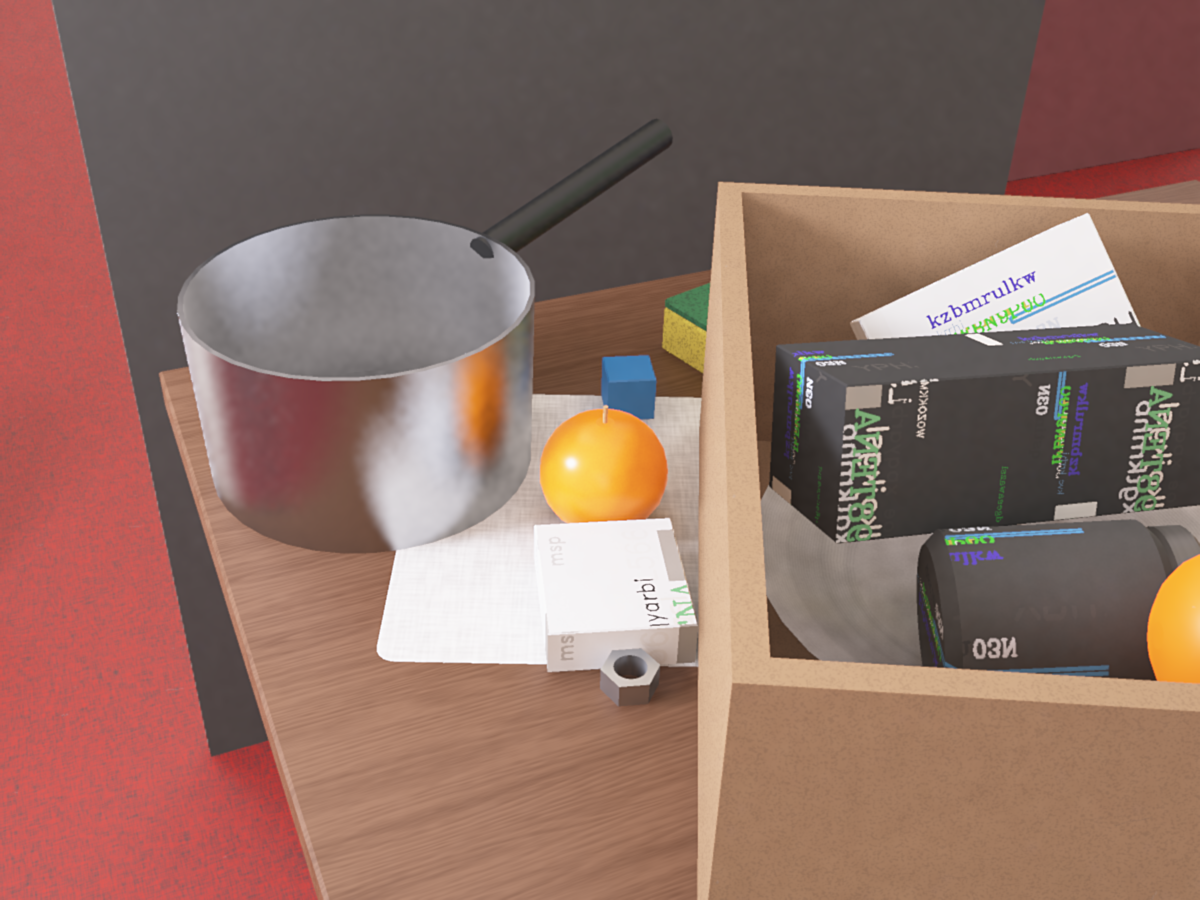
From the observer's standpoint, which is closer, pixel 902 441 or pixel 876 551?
pixel 902 441

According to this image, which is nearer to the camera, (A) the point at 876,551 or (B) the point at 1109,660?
(B) the point at 1109,660

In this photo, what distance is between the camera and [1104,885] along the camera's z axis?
1.526ft

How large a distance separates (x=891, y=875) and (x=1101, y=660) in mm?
126

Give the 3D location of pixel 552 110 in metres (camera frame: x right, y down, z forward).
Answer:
(-0.043, -0.306, 1.188)

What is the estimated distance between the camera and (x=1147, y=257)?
74.5 cm

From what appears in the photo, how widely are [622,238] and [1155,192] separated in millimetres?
489

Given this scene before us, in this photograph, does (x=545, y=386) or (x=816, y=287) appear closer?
(x=816, y=287)

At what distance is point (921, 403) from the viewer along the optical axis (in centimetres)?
55.3

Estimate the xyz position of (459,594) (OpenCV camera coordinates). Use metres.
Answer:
(-0.076, 0.078, 0.710)

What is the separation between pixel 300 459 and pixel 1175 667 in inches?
17.19

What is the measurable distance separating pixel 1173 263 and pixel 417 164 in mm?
656

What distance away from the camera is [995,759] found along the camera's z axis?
433 millimetres

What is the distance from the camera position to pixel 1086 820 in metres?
0.447

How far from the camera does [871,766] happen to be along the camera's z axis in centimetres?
43.8

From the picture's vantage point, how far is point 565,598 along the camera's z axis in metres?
0.669

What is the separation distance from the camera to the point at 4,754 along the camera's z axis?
56.38 inches
